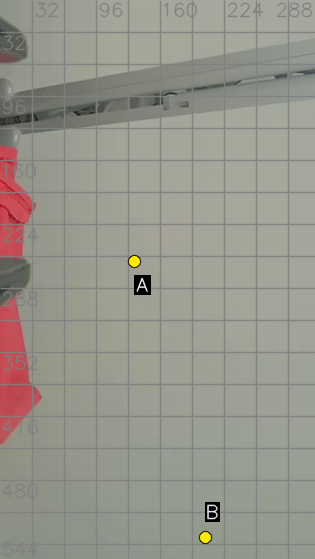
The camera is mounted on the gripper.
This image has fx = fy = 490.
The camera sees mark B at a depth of 30 in.
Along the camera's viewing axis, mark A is 28 in out.
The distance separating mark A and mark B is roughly 14 in.
